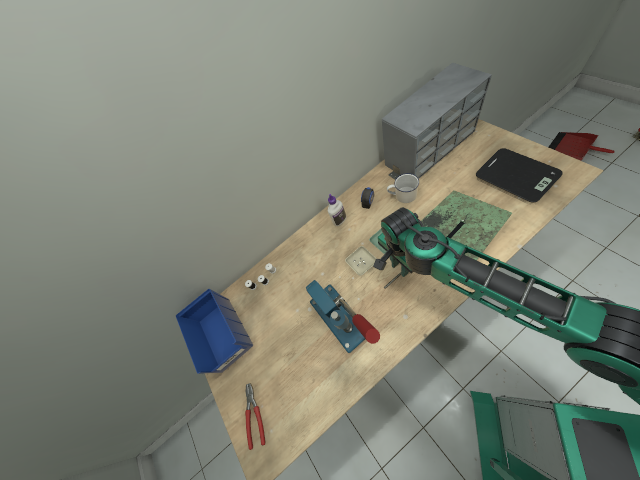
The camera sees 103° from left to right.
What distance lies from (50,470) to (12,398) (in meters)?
0.701

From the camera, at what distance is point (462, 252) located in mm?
501

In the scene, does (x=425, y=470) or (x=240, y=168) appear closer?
(x=240, y=168)

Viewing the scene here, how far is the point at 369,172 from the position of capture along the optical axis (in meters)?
1.130

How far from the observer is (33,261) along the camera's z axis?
0.589 meters

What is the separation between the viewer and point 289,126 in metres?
0.765

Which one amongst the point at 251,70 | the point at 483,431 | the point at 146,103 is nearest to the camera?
the point at 146,103

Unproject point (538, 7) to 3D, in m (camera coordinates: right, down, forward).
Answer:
(0.973, -1.035, 1.137)

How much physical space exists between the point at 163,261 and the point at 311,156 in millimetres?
592

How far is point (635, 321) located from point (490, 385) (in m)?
1.269

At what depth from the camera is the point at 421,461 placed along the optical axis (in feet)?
4.275

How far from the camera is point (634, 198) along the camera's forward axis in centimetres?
159.4

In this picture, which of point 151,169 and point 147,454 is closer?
point 151,169

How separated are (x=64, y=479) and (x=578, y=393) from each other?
2.565 m

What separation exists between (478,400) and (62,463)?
1967mm

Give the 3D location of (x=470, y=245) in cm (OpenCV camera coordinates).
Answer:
(50.4, 1.8, 85.5)

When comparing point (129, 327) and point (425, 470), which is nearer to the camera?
point (129, 327)

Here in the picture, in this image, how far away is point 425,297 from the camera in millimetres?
829

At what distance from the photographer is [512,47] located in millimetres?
1215

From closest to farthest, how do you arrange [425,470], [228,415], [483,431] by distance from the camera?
[228,415]
[483,431]
[425,470]

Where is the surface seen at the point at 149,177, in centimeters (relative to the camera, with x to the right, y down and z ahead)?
(-41.6, -15.3, 62.3)

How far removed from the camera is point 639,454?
2.060 ft

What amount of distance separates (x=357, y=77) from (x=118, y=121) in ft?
2.148
